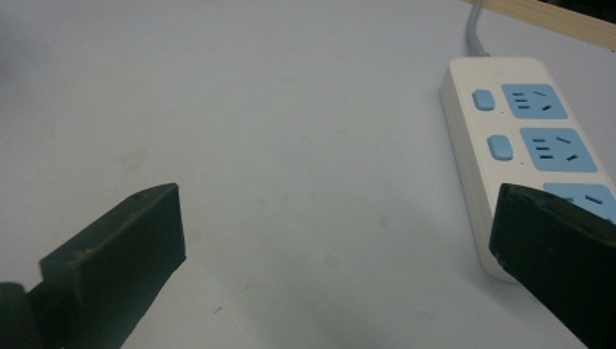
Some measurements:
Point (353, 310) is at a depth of 17.2 cm.
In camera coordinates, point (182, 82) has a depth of 29.2 cm.
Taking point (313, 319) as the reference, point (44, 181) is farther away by 6.4 cm.
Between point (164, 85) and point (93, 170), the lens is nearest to point (93, 170).
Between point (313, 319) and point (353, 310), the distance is 2.3 cm.
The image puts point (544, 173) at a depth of 18.1 cm.
